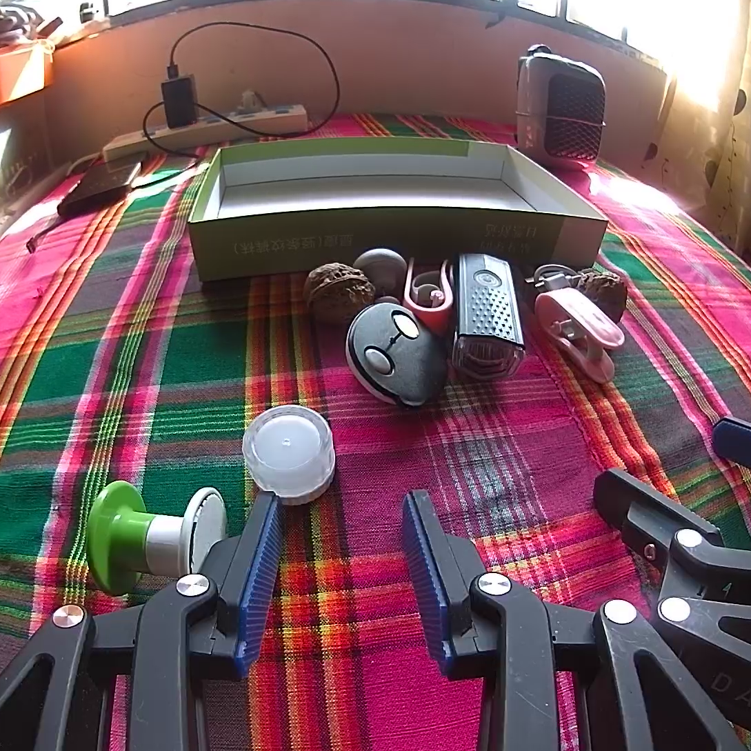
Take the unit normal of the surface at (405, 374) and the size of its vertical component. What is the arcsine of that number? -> 66°
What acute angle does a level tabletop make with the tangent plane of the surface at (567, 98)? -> 80°
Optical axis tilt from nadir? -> 44°
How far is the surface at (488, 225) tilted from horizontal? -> 89°
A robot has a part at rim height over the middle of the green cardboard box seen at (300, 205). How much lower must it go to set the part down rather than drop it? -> 0.034 m
